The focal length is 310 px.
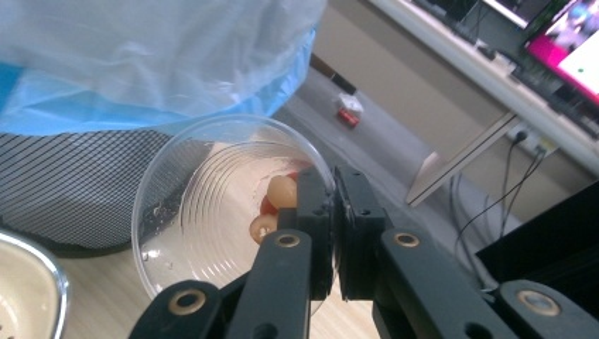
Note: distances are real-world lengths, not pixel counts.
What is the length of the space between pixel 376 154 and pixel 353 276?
1727 millimetres

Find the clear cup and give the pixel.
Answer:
(212, 212)

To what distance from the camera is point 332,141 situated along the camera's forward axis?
1636 millimetres

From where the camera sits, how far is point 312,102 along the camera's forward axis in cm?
180.4

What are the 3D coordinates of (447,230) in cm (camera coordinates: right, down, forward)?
(76.9, 32.1, 158.9)

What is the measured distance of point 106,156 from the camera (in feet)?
0.649

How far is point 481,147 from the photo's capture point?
4.145 feet

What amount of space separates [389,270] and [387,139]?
6.386 feet

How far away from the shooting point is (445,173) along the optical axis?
1.398 metres

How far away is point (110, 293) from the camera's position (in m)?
0.254

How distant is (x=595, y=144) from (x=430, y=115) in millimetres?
576

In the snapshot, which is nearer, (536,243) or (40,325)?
(40,325)

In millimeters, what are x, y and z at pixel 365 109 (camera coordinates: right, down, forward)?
(440, -397, 2044)

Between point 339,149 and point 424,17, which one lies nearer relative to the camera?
point 424,17

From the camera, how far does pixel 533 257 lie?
43.63 inches

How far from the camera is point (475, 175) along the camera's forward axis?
1.339m

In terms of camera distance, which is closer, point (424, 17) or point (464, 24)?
point (424, 17)

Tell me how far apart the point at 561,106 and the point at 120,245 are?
161.1 cm
